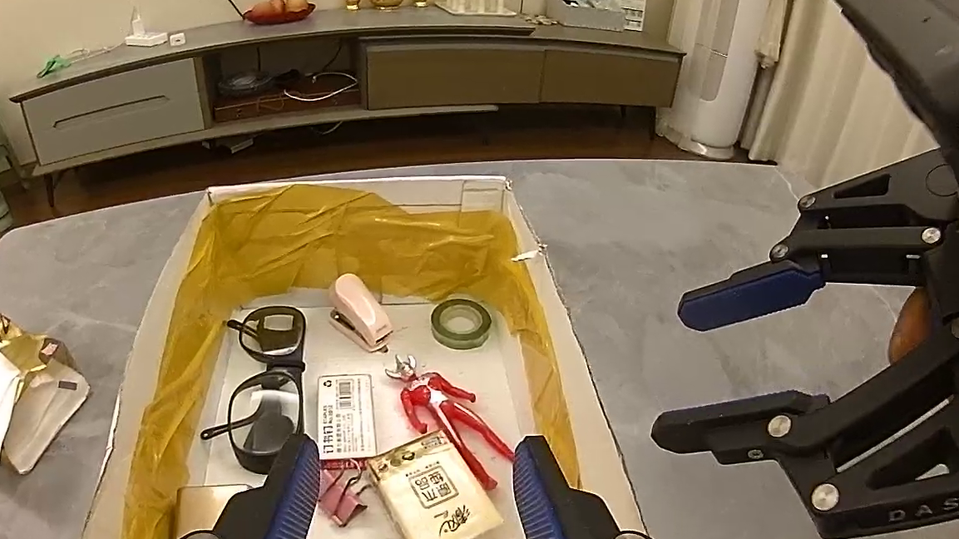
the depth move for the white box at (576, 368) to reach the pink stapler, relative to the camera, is farther
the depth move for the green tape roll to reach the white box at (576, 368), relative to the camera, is closer
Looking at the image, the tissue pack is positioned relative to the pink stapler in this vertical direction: down.
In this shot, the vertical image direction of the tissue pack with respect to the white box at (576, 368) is down.
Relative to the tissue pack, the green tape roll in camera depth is farther.
